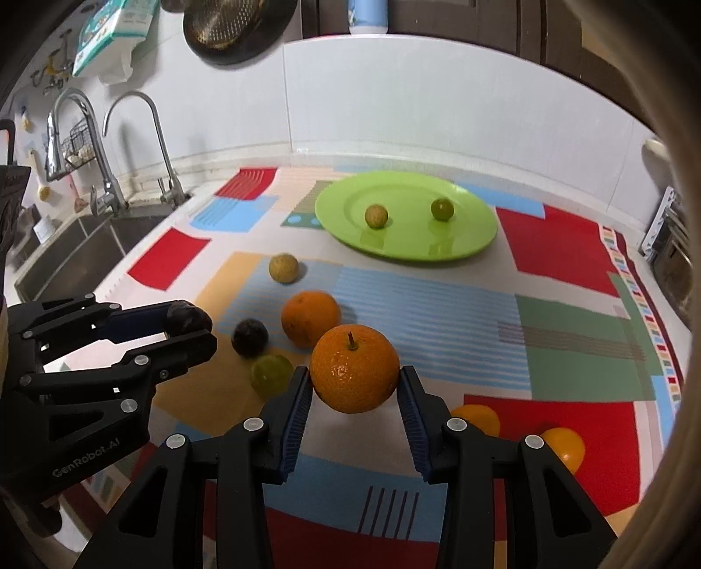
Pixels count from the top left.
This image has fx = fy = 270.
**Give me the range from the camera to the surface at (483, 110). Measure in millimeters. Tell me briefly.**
The distance from the camera to the surface at (483, 110) is 287 millimeters.

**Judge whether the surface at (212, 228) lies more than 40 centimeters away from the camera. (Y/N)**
N

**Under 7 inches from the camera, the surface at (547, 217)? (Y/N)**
N

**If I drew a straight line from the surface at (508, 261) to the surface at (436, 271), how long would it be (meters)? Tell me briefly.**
The Euclidean distance from the surface at (508, 261) to the surface at (436, 271) measures 0.093 meters.

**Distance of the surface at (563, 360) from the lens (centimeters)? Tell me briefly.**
The distance between the lens and the surface at (563, 360) is 17.3 centimeters.

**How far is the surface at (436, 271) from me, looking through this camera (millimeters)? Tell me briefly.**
Seen from the camera, the surface at (436, 271) lies at a depth of 248 millimeters.

